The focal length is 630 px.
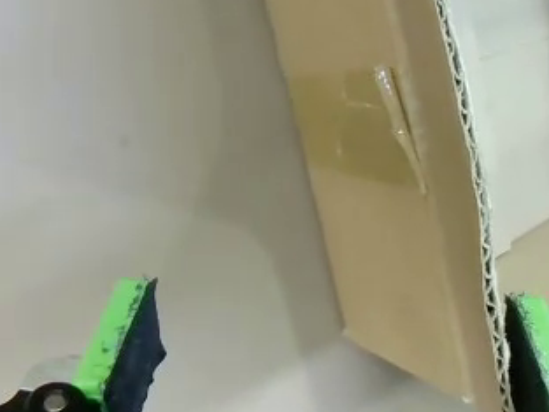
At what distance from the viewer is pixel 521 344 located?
121mm

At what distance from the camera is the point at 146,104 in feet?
0.935

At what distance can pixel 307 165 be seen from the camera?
32.3cm

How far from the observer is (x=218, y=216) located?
0.304 metres

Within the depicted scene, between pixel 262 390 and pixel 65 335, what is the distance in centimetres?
10.6

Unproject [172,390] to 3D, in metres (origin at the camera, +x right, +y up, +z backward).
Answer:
(-0.050, -0.090, -0.297)

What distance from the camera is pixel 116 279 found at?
0.928ft

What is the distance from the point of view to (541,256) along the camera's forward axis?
34.7 cm

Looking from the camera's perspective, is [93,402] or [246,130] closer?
[93,402]

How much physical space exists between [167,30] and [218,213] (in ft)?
0.297

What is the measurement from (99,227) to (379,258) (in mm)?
128

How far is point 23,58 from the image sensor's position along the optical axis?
259 mm

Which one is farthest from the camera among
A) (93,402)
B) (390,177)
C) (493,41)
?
(493,41)

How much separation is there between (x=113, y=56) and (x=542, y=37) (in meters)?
0.270

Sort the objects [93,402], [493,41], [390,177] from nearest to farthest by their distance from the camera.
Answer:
1. [93,402]
2. [390,177]
3. [493,41]

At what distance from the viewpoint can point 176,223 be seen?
0.295 m

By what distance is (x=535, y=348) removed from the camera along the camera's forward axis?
0.373ft

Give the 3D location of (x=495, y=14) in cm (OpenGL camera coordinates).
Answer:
(13.3, 11.5, -35.4)

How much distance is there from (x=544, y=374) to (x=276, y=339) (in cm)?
22.4

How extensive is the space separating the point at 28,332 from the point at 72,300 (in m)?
0.025

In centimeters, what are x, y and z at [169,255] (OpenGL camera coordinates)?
(-4.9, -2.3, -29.4)

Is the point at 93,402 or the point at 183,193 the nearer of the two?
the point at 93,402

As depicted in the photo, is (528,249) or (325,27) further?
(528,249)
